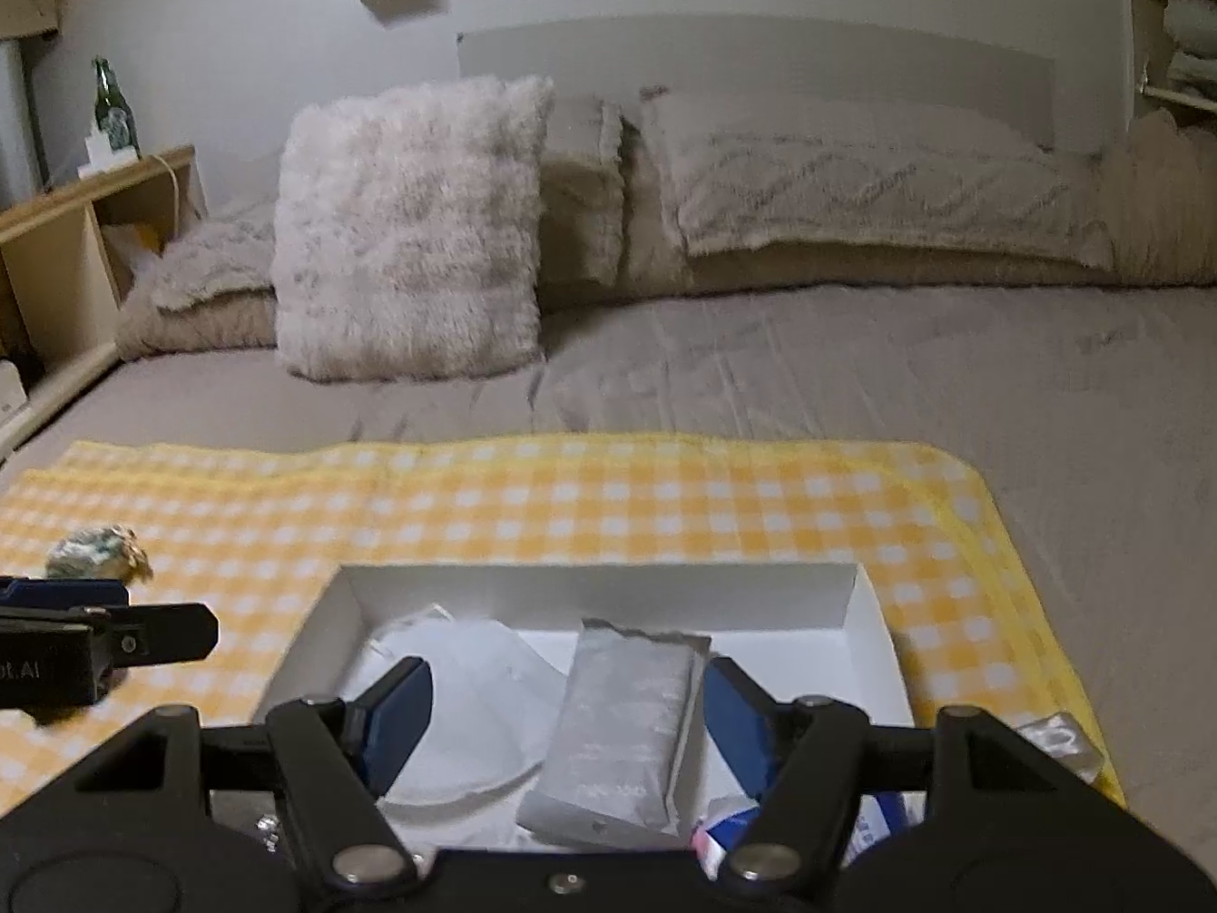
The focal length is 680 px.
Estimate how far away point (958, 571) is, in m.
0.40
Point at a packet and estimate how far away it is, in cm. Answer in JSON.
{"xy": [623, 735], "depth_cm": 31.2}
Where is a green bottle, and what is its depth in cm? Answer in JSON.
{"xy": [114, 109], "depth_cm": 92.9}
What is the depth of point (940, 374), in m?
0.62
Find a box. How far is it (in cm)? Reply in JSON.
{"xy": [604, 590], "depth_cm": 39.1}
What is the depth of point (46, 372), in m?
0.86
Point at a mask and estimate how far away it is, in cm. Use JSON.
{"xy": [486, 690], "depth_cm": 36.3}
